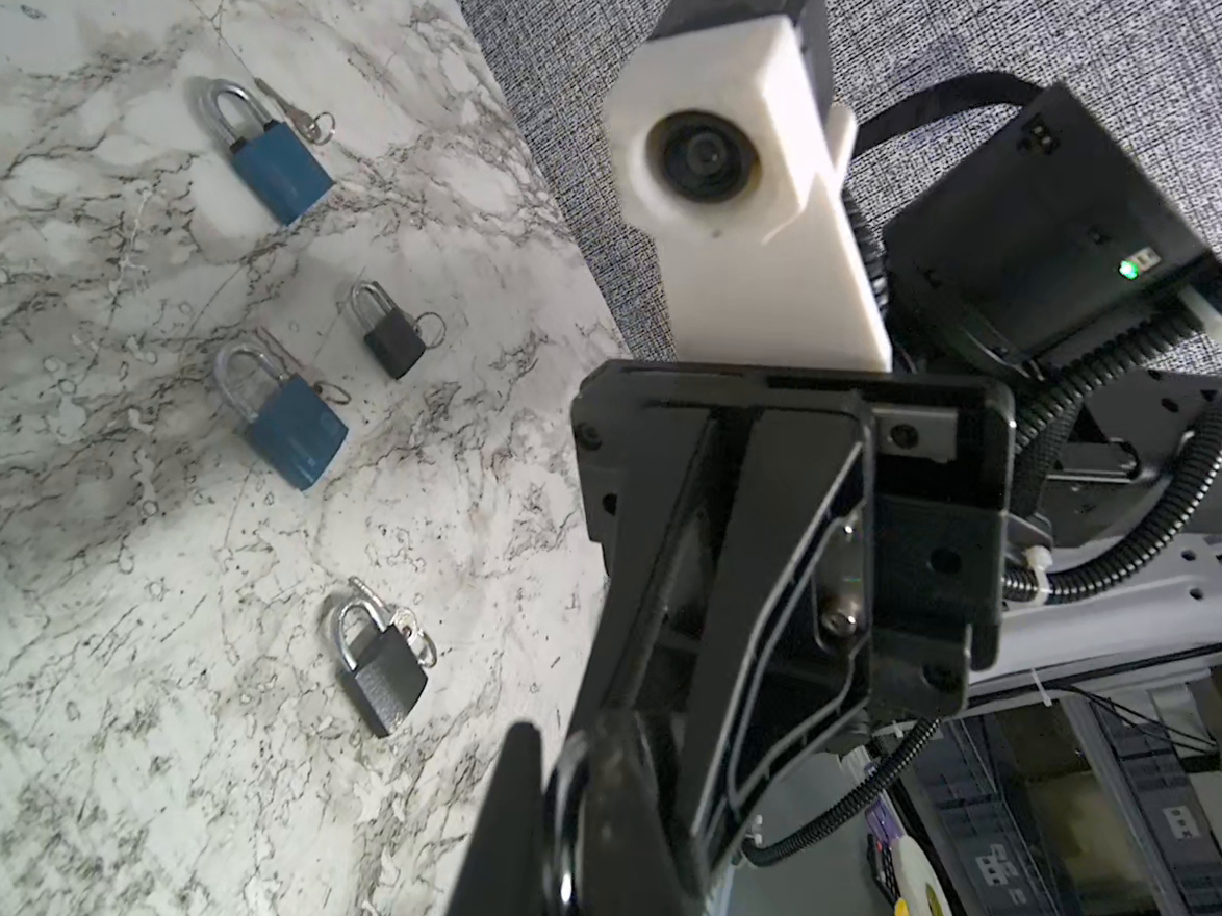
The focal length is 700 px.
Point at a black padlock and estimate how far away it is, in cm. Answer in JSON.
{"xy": [385, 680], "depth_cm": 28.5}
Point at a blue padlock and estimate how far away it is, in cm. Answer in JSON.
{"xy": [295, 433], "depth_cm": 29.3}
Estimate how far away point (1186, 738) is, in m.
0.641
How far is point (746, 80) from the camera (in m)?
0.113
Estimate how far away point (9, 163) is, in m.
0.252
